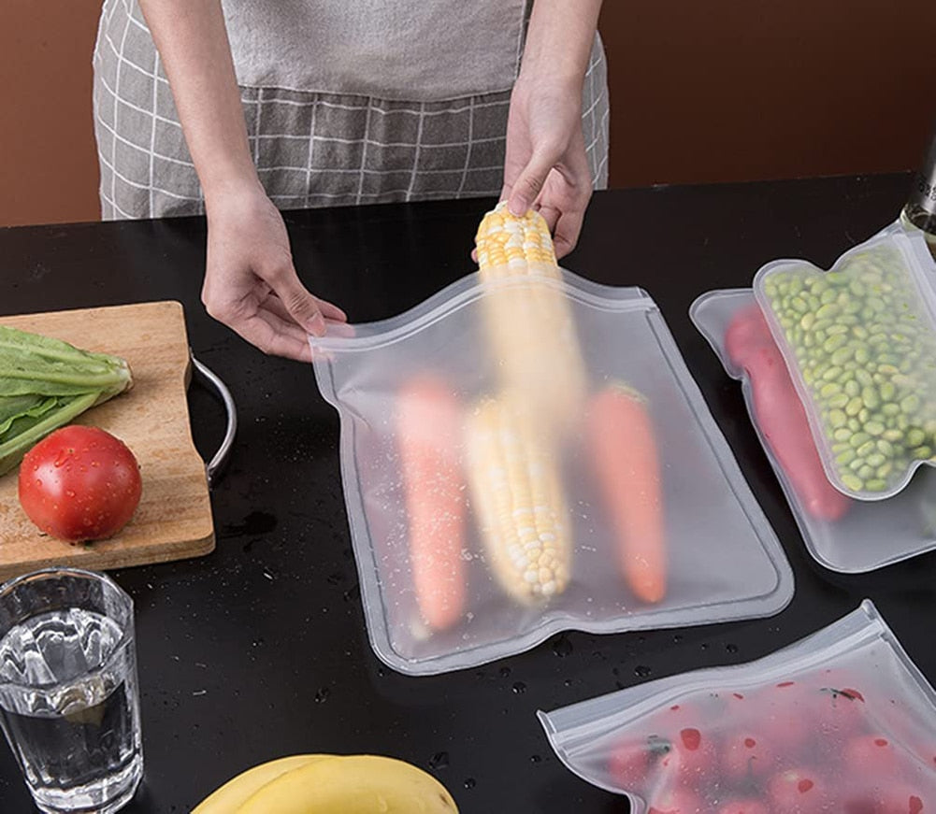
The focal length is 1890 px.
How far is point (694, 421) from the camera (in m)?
1.231
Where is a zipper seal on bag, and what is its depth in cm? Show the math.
Location: (723, 675)
Opposite edges: (546, 731), (885, 627)
Span in pixels = √((885 - 546)² + (731 - 627)²) = 355 px
Real span ≈ 20.0 cm
Distance = focal length · real span / span in pixels = 1890 · 20.0 / 355 = 106.5 cm
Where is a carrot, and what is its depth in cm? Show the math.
Location: (433, 495)
Opposite edges: (424, 375), (442, 628)
Span in pixels = √((442 - 424)² + (628 - 375)²) = 254 px
Real span ≈ 15.6 cm
Distance = focal length · real span / span in pixels = 1890 · 15.6 / 254 = 116.1 cm
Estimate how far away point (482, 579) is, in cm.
112.4
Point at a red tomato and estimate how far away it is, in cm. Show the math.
Location: (79, 484)
Opposite edges: (19, 482), (141, 486)
Span in pixels = √((141 - 19)² + (486 - 482)²) = 122 px
Real span ≈ 7.4 cm
Distance = focal length · real span / span in pixels = 1890 · 7.4 / 122 = 114.6 cm
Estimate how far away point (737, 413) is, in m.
1.278
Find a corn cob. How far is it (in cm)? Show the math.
Location: (530, 316)
Opposite edges: (502, 202), (560, 429)
Span in pixels = √((560 - 502)² + (429 - 202)²) = 234 px
Real span ≈ 15.3 cm
Distance = focal length · real span / span in pixels = 1890 · 15.3 / 234 = 123.6 cm
